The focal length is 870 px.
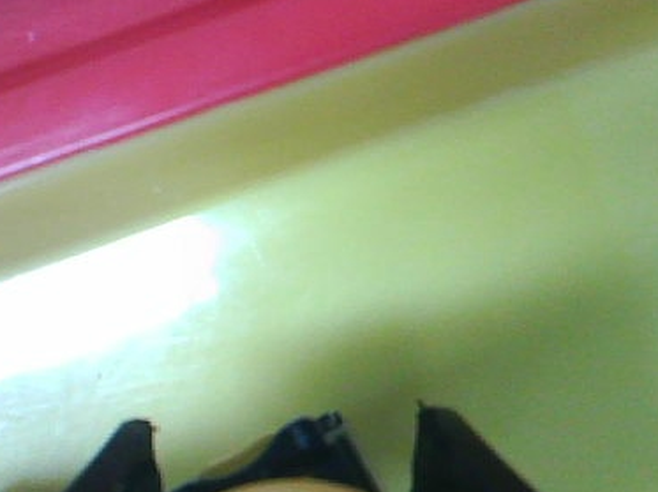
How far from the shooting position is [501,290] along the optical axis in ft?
0.565

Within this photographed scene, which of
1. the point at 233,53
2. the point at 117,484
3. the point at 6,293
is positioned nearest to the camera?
the point at 117,484

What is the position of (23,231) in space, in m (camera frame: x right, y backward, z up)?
(-0.057, -0.159, 0.003)

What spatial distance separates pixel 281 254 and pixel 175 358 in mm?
30

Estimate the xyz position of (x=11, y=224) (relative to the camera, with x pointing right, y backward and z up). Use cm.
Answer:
(-5.7, -15.4, 0.4)

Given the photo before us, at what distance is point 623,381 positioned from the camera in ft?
0.567

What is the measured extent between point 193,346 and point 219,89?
0.185ft

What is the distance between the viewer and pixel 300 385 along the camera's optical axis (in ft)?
0.563

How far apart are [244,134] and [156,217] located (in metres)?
0.031

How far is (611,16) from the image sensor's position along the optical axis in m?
0.159

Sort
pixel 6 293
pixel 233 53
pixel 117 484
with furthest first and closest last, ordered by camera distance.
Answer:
pixel 6 293 → pixel 233 53 → pixel 117 484

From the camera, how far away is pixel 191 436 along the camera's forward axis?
0.172 metres

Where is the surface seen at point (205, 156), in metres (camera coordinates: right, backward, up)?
(-0.022, -0.154, 0.016)

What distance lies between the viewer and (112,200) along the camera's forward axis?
0.521ft

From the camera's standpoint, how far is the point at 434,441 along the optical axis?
0.343ft

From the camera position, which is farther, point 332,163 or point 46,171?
point 332,163

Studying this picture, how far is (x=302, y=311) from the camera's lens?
17.1 cm

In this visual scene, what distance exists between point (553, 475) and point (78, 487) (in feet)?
0.356

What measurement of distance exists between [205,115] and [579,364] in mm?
88

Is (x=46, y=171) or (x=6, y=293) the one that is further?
(x=6, y=293)

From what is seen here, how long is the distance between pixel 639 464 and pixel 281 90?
101 millimetres

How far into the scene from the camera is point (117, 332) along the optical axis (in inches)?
6.72
